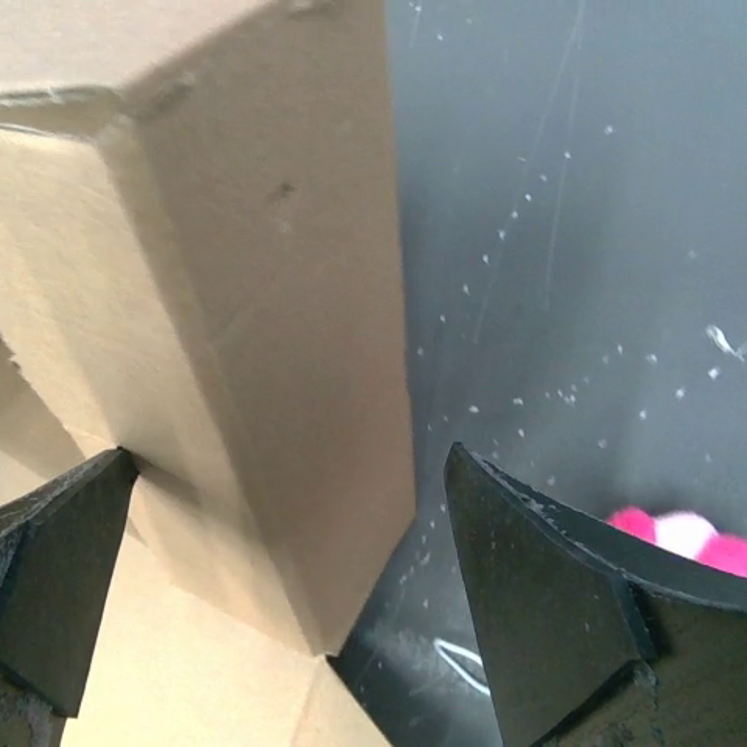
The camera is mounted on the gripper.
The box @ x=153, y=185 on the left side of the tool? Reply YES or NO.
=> YES
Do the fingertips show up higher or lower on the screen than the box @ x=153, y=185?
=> lower
